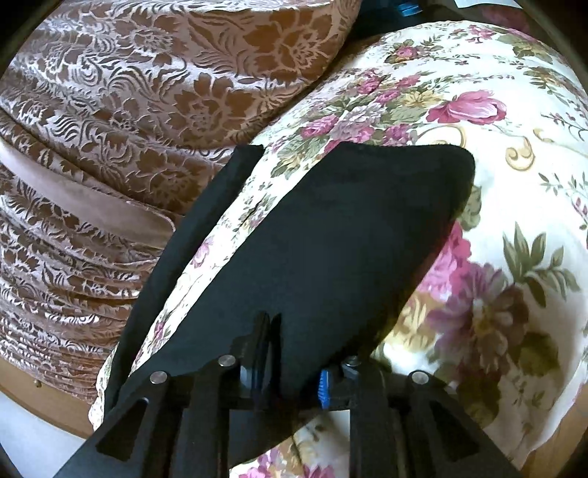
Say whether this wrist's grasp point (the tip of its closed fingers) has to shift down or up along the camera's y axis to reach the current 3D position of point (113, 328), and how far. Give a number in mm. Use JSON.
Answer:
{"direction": "down", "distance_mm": 211}

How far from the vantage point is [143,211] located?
42.6 centimetres

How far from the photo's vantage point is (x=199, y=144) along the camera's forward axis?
48.0 cm

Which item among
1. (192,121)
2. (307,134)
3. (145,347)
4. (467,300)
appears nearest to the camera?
(467,300)

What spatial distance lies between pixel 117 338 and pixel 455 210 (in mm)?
936

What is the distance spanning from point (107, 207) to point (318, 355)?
0.529 meters

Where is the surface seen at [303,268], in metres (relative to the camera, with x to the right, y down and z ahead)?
(0.008, 0.007, 0.121)

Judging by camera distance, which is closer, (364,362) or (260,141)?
(364,362)

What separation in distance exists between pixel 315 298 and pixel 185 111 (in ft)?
1.599

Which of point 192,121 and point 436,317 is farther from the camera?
point 192,121

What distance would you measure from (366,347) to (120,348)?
1.609ft

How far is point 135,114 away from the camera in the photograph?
0.350 m

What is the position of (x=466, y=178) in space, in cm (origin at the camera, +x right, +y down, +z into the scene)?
(8.8, -3.8, 8.1)

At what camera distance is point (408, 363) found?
7.3cm

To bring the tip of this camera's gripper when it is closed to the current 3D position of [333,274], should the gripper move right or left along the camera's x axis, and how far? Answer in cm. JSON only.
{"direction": "right", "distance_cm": 2.0}

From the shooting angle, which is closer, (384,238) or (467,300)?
(467,300)

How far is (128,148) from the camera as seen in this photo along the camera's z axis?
1.197 feet

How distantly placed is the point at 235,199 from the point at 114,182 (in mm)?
339

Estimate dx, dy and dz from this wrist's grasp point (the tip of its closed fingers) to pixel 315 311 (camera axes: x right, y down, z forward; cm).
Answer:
(1.1, -1.0, -2.6)

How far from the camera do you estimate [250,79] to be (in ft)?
1.154

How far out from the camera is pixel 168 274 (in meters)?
0.359

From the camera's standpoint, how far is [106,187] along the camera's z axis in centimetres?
37.0

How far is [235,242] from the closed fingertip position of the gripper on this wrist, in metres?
0.164

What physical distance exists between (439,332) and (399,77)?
0.306m

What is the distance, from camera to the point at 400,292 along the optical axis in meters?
0.088

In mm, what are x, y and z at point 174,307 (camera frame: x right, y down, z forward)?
(-176, 79, 311)

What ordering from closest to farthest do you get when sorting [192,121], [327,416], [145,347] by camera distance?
[327,416], [145,347], [192,121]
